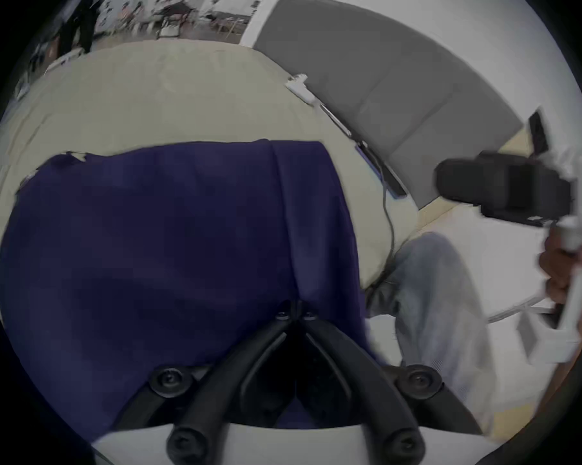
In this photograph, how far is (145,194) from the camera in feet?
0.34

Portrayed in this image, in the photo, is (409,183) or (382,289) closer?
(382,289)

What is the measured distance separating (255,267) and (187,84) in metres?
0.37

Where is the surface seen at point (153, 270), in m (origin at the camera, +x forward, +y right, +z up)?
(0.093, -0.087, -0.024)

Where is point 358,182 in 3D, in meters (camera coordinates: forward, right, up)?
(0.301, 0.119, 0.089)

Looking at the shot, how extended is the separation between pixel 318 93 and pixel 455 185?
57.2cm

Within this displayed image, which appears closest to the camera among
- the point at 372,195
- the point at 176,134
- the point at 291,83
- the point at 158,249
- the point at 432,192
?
the point at 158,249

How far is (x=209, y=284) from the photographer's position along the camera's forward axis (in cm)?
10.5

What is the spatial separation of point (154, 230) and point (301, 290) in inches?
4.17

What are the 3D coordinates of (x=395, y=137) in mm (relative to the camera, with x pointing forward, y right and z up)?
(362, 257, 234)

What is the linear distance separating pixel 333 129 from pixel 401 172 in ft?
0.65

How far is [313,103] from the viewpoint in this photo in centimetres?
42.1

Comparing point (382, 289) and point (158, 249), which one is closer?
point (158, 249)

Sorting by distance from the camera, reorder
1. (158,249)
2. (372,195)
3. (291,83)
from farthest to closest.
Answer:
(291,83) > (372,195) > (158,249)

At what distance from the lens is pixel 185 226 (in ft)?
0.35

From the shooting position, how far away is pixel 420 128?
1.000ft

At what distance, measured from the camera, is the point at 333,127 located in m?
0.39

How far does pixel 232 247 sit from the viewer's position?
0.12 metres

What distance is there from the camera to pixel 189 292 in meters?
0.10

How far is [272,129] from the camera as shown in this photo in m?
0.27

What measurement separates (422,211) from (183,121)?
1.703 feet

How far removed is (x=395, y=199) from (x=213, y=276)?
0.37 meters

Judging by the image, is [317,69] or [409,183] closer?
[409,183]
